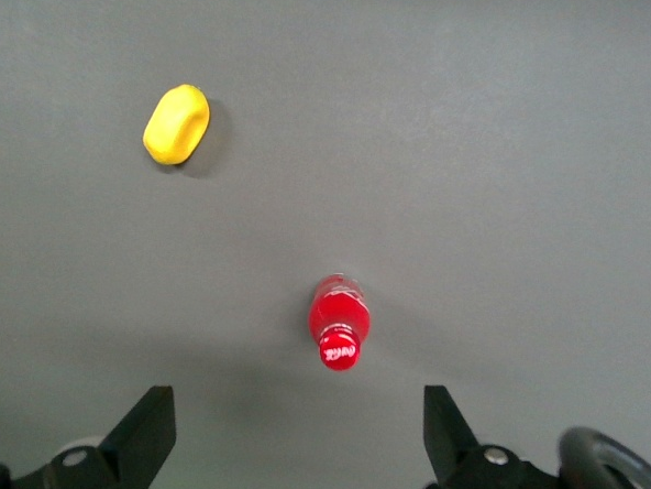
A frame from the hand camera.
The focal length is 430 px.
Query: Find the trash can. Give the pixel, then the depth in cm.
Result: I can't see the trash can here.
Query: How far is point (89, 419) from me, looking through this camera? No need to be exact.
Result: 47 centimeters
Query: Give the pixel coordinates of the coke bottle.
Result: (338, 326)
